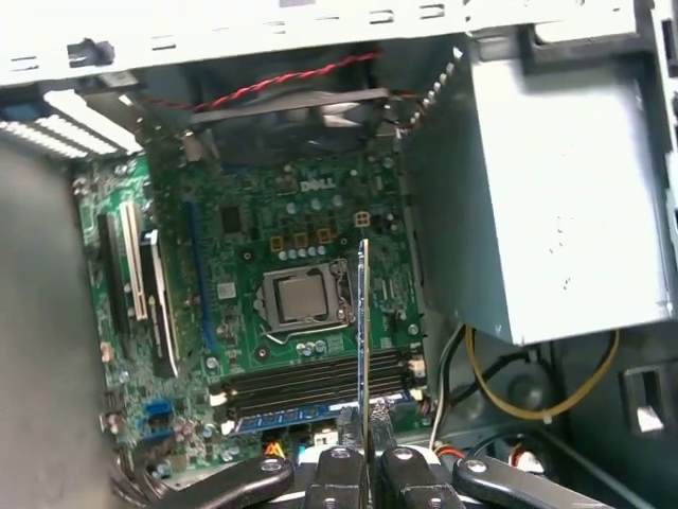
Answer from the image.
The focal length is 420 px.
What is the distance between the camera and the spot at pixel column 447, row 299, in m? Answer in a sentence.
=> The spot at pixel column 447, row 299 appears at a camera distance of 0.281 metres.
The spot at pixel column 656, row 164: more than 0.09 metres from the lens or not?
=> Yes.
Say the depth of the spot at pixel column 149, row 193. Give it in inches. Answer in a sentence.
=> The spot at pixel column 149, row 193 sits 9.9 inches from the camera.
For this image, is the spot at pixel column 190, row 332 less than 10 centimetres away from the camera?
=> No.
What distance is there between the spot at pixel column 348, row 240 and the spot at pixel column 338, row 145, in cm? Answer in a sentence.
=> The distance separating the spot at pixel column 348, row 240 and the spot at pixel column 338, row 145 is roughly 8.4 centimetres.
